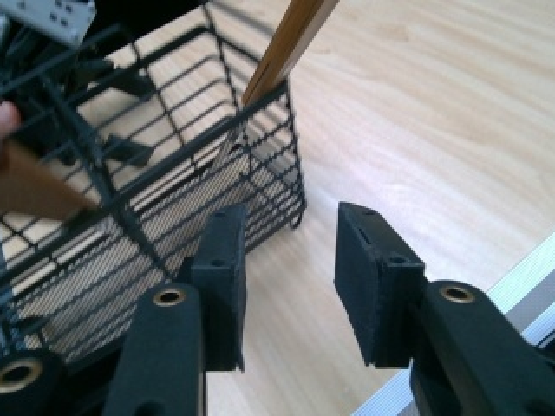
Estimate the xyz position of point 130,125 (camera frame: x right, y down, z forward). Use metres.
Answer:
(-0.148, -0.083, 0.374)

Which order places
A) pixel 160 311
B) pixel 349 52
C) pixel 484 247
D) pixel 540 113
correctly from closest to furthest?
pixel 160 311
pixel 484 247
pixel 540 113
pixel 349 52

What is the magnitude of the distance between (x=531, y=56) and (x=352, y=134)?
6.81 inches

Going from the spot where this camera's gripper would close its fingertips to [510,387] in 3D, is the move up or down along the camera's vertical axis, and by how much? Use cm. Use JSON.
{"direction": "down", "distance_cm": 1.7}

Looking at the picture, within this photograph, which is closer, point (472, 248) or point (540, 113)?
point (472, 248)

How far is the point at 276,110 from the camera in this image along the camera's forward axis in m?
0.346

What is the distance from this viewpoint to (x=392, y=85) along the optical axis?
0.341 meters

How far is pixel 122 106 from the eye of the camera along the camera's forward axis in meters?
0.390

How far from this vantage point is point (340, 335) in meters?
0.227

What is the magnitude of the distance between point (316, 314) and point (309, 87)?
218mm

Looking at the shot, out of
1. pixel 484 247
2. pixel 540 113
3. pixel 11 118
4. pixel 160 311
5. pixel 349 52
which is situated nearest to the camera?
pixel 160 311

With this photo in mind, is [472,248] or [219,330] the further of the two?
[472,248]

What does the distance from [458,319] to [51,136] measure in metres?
0.322

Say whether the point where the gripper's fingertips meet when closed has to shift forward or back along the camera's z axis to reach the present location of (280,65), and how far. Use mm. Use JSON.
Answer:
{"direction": "forward", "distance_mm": 30}

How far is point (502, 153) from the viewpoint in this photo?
0.282m

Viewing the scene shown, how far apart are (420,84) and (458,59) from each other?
0.046 metres

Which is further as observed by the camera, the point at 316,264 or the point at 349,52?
the point at 349,52

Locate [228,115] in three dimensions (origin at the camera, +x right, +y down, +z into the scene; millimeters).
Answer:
(-47, -87, 353)

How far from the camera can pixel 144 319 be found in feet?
0.200

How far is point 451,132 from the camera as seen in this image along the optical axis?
30.0 centimetres

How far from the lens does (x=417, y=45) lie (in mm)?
367

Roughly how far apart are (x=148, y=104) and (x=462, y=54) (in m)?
0.307

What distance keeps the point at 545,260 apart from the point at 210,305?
0.778 ft

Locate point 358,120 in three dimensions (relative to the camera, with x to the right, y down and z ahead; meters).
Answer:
(0.068, -0.075, 0.324)

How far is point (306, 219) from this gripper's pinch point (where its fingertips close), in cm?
16.5

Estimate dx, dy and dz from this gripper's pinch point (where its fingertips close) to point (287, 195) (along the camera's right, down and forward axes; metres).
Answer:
(0.003, -0.016, 0.172)

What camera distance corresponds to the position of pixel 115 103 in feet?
1.295
